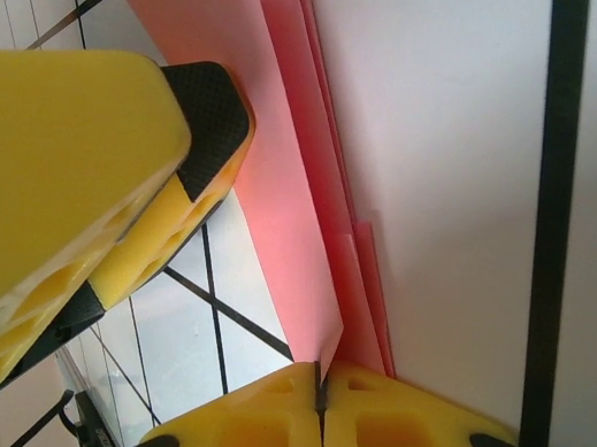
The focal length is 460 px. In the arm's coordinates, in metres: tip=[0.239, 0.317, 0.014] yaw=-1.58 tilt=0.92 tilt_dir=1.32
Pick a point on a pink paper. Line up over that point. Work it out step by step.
Pink paper: at (199, 13)
Where the gripper would land: (342, 377)
Gap right in the image ≈ -0.033 m
Gap up in the image ≈ 0.075 m
Image right, in the arm's axes = (cos(yaw), sin(yaw)) = (cos(-1.58), sin(-1.58)) = (-0.009, -1.000)
Image up, in the arm's axes = (-sin(yaw), cos(yaw)) = (1.000, -0.009)
Move = gap right × image right + gap up × image up = -0.033 × (-0.009, -1.000) + 0.075 × (1.000, -0.009) = (0.075, 0.032) m
Goal = tip + move = (0.239, 0.317) + (0.075, 0.032) = (0.314, 0.349) m
Distance to move = √(0.075² + 0.032²) = 0.082 m
Lined up before moving (within 0.02 m)? 0.082 ≥ 0.02, so no
